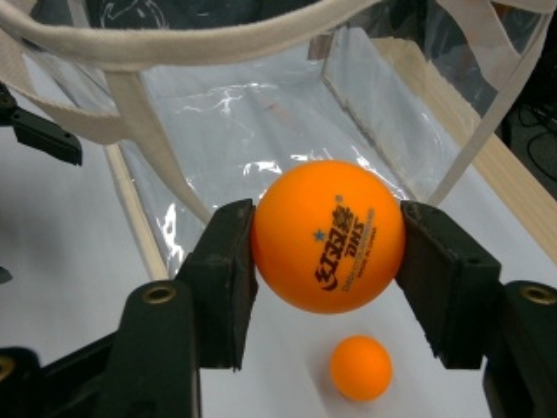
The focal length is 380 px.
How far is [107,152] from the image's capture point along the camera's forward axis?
322mm

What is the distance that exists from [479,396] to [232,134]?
0.965ft

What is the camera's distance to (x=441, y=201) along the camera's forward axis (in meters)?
0.325

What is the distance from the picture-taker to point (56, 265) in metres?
0.267

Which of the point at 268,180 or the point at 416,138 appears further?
the point at 416,138

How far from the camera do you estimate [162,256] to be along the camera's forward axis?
0.278 m

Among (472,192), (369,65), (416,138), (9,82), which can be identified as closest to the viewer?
(9,82)

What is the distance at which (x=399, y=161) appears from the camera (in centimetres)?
37.6

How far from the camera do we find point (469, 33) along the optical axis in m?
0.243

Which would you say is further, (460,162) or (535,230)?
(535,230)

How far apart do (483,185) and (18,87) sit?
1.276 ft

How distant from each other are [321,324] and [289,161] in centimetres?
15.4

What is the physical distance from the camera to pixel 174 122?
1.173ft

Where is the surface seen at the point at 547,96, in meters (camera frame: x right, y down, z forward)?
(1.135, -0.474, 1.534)

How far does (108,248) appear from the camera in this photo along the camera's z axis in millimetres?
280

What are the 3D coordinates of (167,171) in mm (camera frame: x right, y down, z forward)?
(-41, -14, 144)

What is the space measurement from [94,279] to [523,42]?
30.0cm
